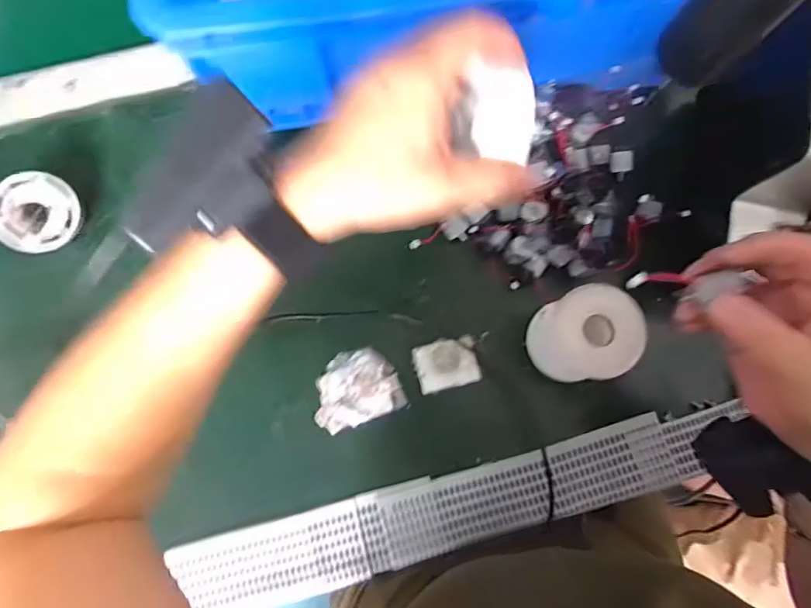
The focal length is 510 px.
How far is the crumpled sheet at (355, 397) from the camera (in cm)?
39.2
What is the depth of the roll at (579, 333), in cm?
37.7
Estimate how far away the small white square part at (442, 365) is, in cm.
40.1
